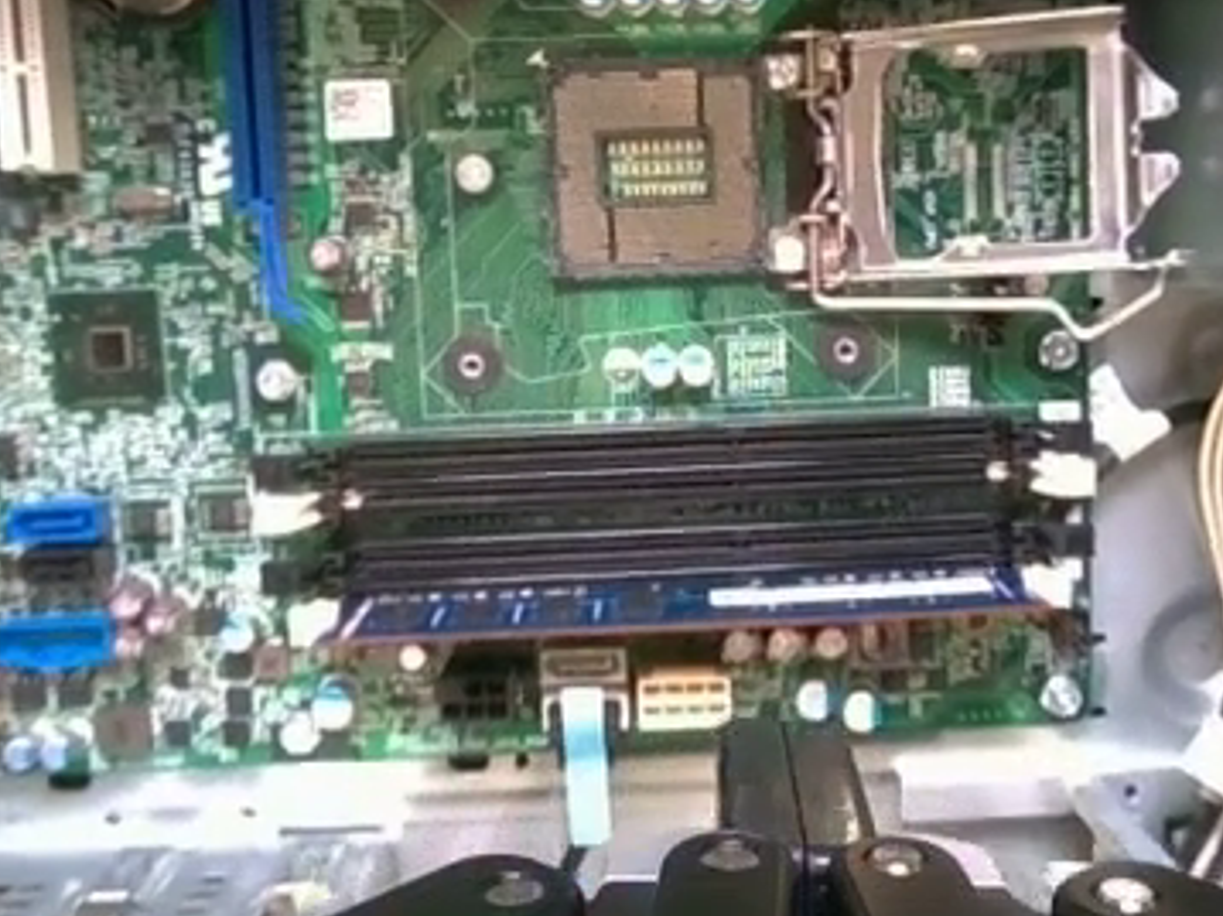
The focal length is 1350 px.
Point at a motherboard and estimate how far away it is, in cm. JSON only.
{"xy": [616, 5], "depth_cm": 26.4}
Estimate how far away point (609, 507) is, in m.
0.27
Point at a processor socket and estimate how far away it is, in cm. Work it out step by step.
Position in the image: (654, 172)
Edges: (655, 65), (660, 274)
Size in the image = √((660 − 655)² + (274 − 65)²) = 209 px
True size ≈ 4.1 cm
Distance from the camera = focal length × true size ÷ size in the image = 1350 × 4.1 ÷ 209 = 26.5 cm
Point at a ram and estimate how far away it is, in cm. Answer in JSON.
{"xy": [684, 586], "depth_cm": 26.5}
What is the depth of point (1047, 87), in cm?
26.9
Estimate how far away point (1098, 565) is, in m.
0.29
